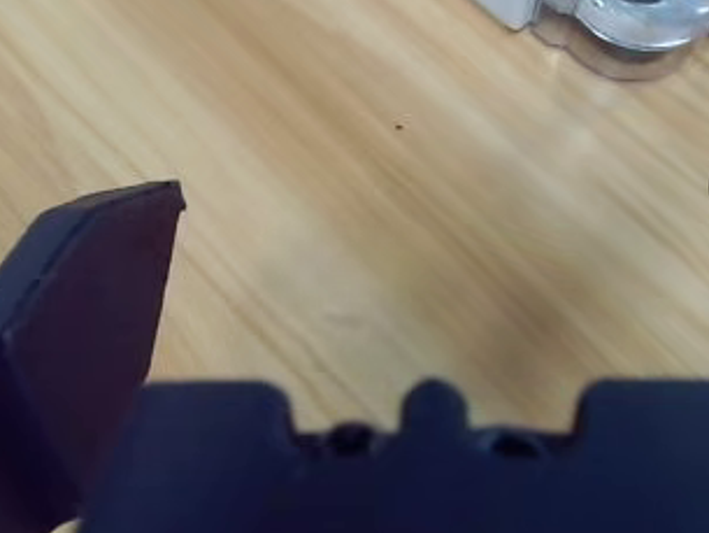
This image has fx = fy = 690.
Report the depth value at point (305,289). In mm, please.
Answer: ~291 mm
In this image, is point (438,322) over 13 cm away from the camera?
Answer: Yes
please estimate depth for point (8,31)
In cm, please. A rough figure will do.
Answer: ~34 cm
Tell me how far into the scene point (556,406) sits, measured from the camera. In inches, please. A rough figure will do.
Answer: ~10 in
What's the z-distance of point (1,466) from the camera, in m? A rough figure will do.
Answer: ~0.08 m
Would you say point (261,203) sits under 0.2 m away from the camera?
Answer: No
